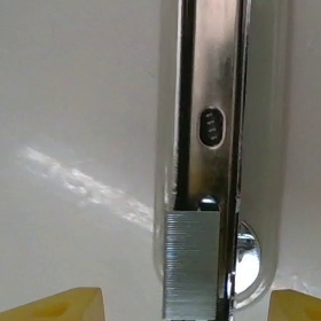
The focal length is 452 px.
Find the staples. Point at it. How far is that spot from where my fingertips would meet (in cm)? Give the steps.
Where the fingertips would meet: at (186, 310), depth ≈ 9.4 cm
Staples: at (192, 264), depth ≈ 10.3 cm
Ahead = object depth - fingertip depth = 10.3 - 9.4 = 0.9 cm
Right of the fingertips ≈ 0.1 cm
Down from the fingertips ≈ -0.7 cm
Straight-line distance = √(ahead² + right² + down²) = √(0.9² + 0.1² + (-0.7)²) = 1.1 cm
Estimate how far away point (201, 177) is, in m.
0.10
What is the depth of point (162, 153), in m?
0.14
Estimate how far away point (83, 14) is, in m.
0.13
